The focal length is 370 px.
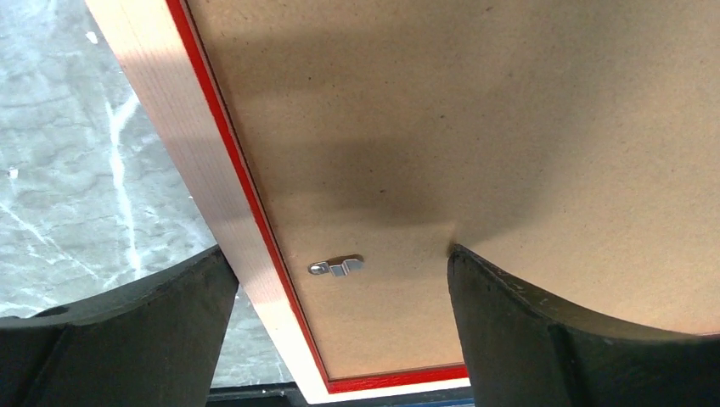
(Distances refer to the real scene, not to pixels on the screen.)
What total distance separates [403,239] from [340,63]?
0.074 metres

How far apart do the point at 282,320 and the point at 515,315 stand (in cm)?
11.2

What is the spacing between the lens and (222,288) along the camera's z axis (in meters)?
0.128

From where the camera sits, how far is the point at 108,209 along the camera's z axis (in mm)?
135

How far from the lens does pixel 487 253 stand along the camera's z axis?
0.155 meters

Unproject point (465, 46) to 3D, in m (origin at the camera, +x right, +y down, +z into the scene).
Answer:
(0.027, -0.040, 0.092)

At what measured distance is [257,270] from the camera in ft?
0.460

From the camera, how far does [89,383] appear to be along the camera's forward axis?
0.066 m

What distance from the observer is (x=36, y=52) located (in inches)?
3.73

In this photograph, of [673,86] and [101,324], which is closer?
[101,324]

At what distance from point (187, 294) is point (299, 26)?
77 millimetres

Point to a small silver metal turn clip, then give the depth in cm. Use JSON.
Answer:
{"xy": [336, 265], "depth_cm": 15.2}

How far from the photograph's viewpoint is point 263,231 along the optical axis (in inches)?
5.01

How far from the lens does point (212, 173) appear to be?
106 mm

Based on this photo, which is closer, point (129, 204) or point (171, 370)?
point (171, 370)

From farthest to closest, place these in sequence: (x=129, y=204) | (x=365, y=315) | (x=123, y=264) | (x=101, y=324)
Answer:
(x=365, y=315)
(x=123, y=264)
(x=129, y=204)
(x=101, y=324)

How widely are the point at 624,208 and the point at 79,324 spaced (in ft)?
0.564

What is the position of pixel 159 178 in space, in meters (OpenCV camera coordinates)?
(-0.069, -0.010, 0.126)
